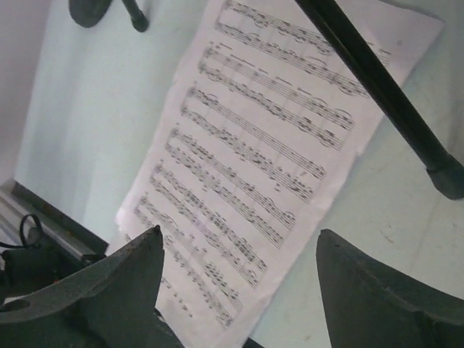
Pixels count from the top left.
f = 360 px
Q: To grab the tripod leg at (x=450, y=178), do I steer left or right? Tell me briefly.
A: The tripod leg at (x=450, y=178) is positioned to the gripper's right.
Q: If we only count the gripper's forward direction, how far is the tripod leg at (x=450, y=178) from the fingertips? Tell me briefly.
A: The gripper's remaining advance to be level with the tripod leg at (x=450, y=178) is 5.0cm.
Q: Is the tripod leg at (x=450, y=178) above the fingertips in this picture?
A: Yes.
